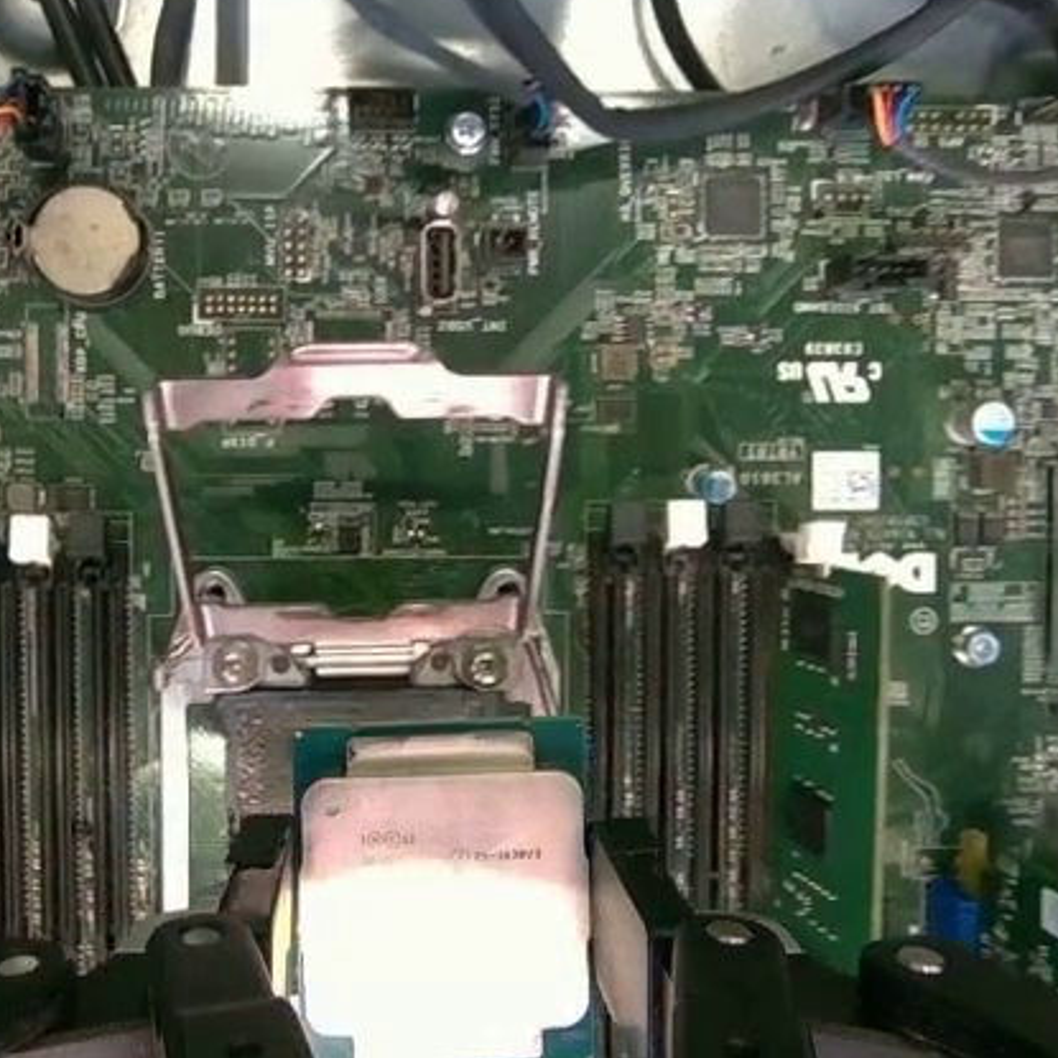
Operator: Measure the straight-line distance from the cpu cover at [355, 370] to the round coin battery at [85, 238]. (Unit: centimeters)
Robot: Roughly 5.5 centimeters.
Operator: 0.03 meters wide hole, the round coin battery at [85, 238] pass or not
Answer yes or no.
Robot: Yes.
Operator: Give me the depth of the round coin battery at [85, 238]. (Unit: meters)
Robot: Roughly 0.185 meters.
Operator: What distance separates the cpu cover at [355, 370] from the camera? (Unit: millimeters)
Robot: Roughly 192 millimeters.
